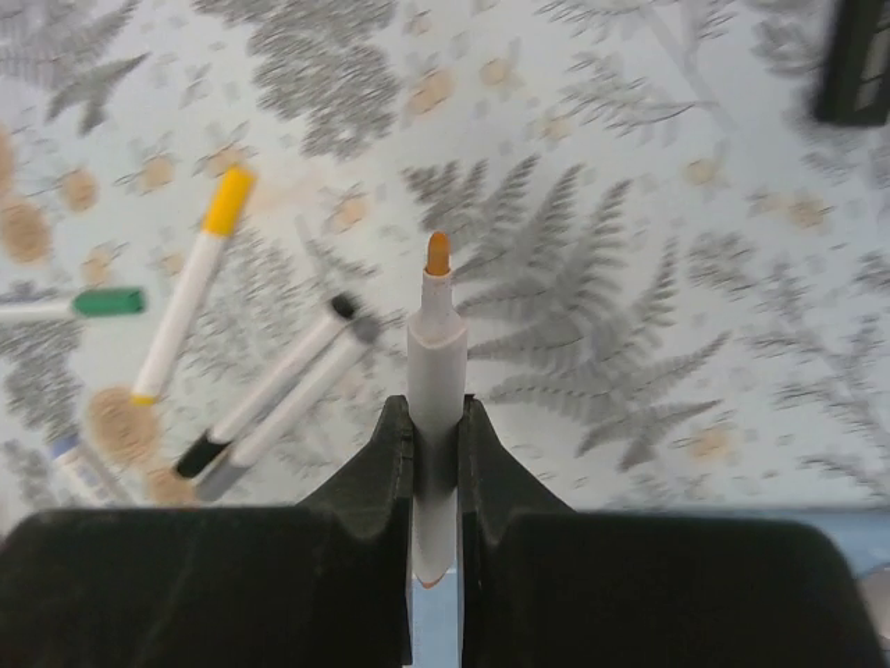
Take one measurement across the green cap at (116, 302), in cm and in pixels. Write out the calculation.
Actual size: about 3.3 cm
Edge pixels: (73, 302), (143, 302)
Size in the image = 143 - 73 = 70 px
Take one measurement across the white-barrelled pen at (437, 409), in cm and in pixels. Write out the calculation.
Actual size: about 1.2 cm
Edge pixels: (409, 409), (462, 409)
Size in the image = 462 - 409 = 53 px
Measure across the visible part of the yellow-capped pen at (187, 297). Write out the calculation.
Actual size: about 12.2 cm
Edge pixels: (142, 403), (244, 167)
Size in the image = sqrt((244 - 142)^2 + (403 - 167)^2) = 257 px
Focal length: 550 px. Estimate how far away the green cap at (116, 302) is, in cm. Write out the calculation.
Depth = focal length * actual size / size in the image = 550 * 3.3 / 70 = 25.9 cm
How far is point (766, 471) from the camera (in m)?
0.222
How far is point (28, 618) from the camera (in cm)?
3.1
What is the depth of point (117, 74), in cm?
24.2
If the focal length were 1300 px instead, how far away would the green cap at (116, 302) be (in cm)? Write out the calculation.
Depth = focal length * actual size / size in the image = 1300 * 3.3 / 70 = 61.3 cm
